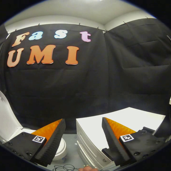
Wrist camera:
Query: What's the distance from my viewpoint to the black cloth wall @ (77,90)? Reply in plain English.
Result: Its depth is about 1.19 meters.
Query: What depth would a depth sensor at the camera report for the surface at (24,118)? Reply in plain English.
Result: I'd say 0.92 meters.
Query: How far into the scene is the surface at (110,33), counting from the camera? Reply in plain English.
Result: 1.24 meters, roughly.
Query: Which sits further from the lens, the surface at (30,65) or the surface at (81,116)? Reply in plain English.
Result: I'd go with the surface at (81,116).
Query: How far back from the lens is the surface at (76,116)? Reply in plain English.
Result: It's 1.19 meters away.
